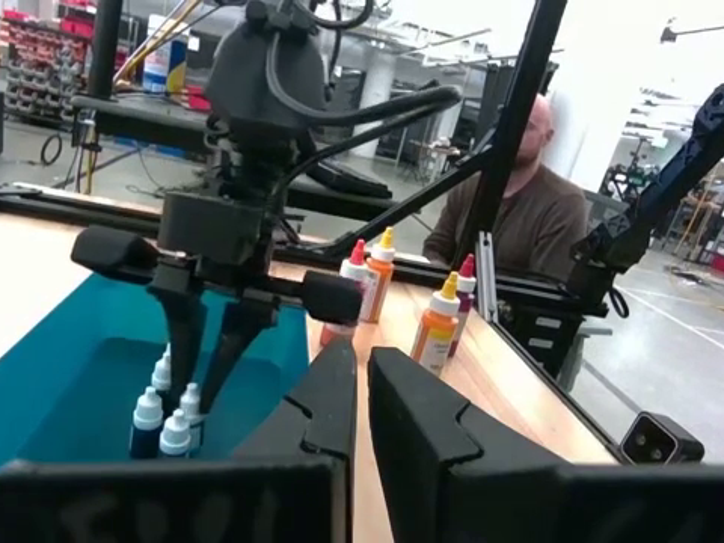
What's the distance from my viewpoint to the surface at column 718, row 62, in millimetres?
4202 mm.

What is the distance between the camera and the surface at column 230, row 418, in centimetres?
39.3 cm.

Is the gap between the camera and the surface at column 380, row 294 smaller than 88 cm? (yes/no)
Yes.

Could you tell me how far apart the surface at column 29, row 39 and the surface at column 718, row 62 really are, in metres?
5.715 m.

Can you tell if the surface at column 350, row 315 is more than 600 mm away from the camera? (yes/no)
No.

